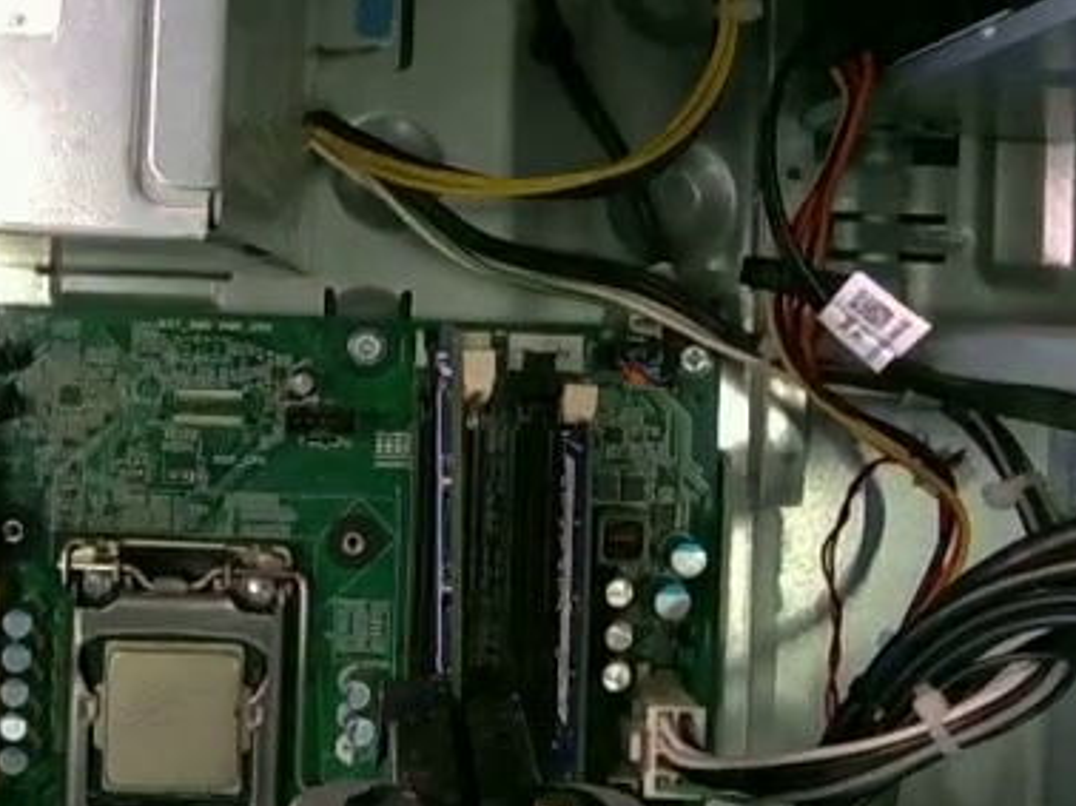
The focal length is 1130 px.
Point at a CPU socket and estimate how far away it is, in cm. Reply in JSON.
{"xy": [186, 639], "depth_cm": 24.4}
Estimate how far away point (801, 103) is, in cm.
25.3
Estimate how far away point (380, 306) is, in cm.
25.7
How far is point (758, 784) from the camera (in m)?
0.20
